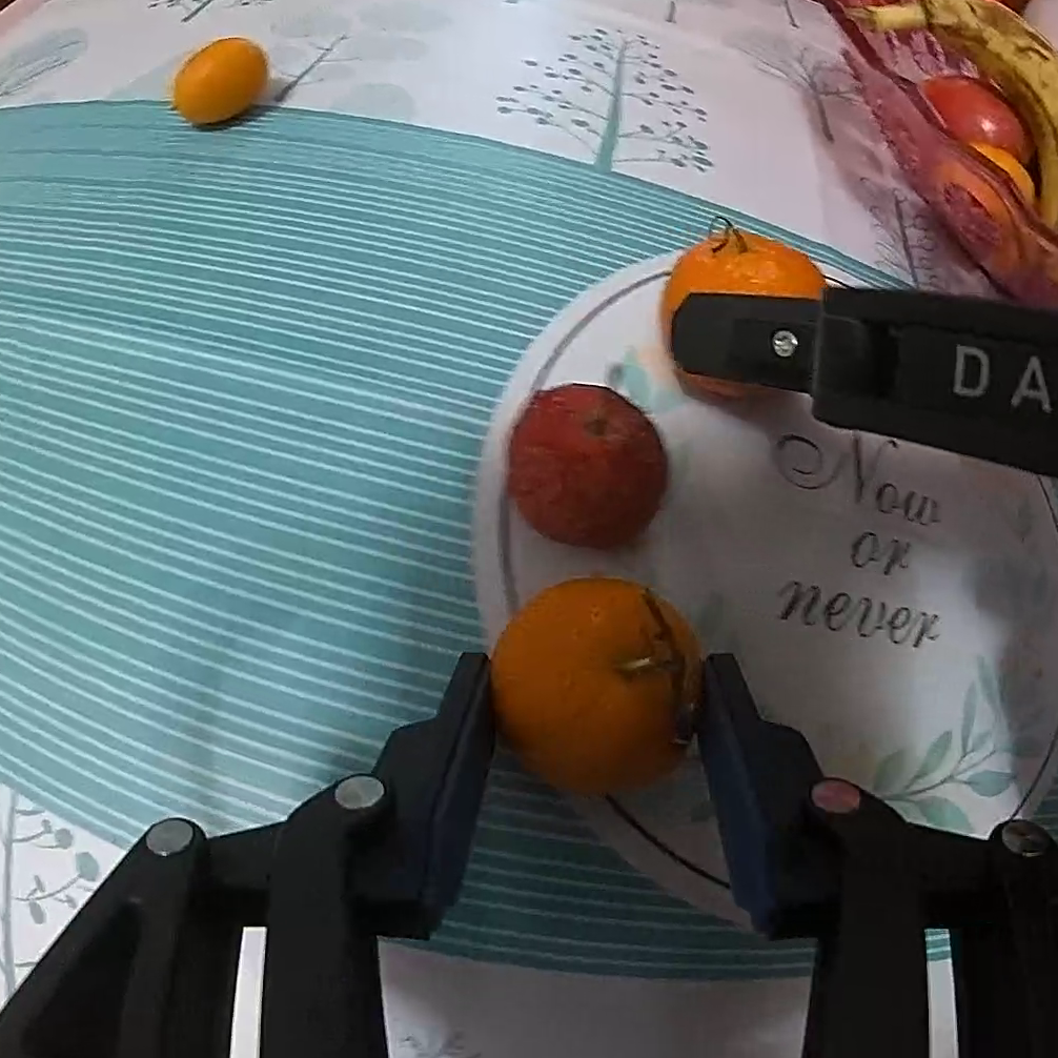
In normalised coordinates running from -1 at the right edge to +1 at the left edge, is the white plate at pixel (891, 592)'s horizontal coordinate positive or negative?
negative
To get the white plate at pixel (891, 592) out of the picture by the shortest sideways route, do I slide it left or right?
right
